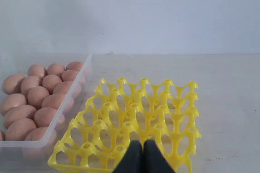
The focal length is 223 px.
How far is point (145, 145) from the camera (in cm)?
11.0
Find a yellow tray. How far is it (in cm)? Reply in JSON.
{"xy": [136, 115], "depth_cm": 43.8}
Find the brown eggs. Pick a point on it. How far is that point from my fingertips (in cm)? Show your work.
Where the fingertips would meet: pixel (143, 156), depth ≈ 12.0 cm
Brown eggs: pixel (39, 96), depth ≈ 43.2 cm
Ahead = object depth − fingertip depth = 43.2 − 12.0 = 31.2 cm
Right of the fingertips ≈ -20.2 cm
Down from the fingertips ≈ -3.3 cm
Total distance = √(ahead² + right² + down²) = √(31.2² + (-20.2)² + (-3.3)²) = 37.3 cm
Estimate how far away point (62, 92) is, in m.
0.447
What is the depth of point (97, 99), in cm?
46.4
